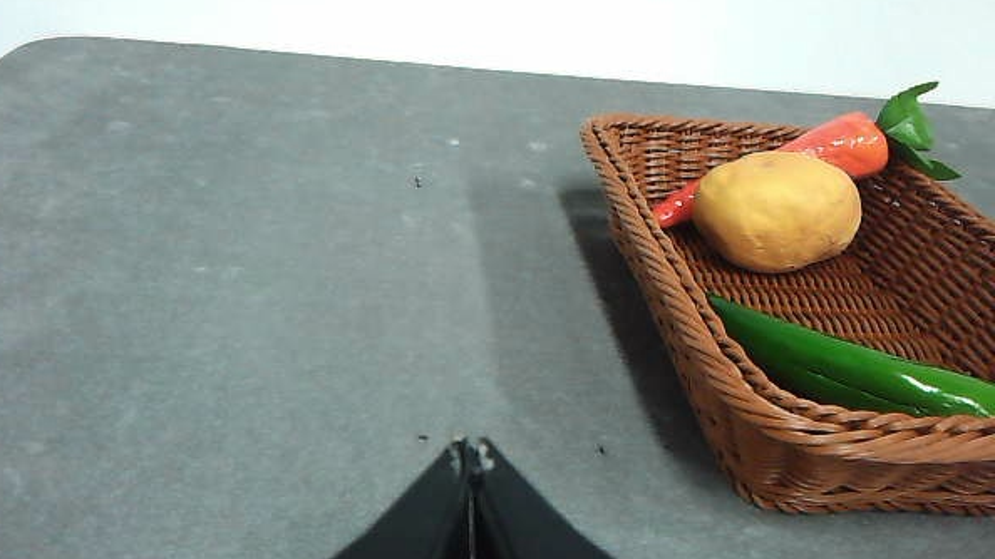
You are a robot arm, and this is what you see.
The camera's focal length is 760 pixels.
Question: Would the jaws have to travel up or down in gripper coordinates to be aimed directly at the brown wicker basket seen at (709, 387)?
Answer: Down.

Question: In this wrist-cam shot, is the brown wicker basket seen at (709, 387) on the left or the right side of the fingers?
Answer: Right.

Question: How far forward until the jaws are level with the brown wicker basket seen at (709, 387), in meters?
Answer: Roughly 0.126 meters.

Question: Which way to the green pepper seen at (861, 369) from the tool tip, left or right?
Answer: Right.

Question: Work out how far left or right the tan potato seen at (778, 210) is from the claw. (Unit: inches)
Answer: Right by 6.2 inches.

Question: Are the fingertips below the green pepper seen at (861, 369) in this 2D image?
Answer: Yes.

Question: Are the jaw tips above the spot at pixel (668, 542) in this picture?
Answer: Yes.

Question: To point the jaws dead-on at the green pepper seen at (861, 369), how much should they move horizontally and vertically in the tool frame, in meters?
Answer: Right by 0.156 meters, then down by 0.058 meters.

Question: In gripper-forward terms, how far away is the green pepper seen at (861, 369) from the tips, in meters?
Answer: Roughly 0.164 meters.

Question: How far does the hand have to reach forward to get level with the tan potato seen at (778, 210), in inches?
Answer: Roughly 10.6 inches.

